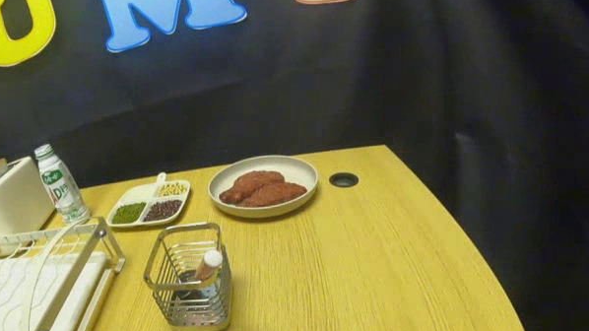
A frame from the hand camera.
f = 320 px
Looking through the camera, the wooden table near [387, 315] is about 31.5 cm away.
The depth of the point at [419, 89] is 81.7 cm.
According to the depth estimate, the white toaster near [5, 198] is 43.2 cm from the camera.
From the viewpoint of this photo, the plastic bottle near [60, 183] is 49.7 cm away.
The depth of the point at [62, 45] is 62.0 cm.
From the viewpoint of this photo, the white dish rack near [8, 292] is 32.3 cm away.
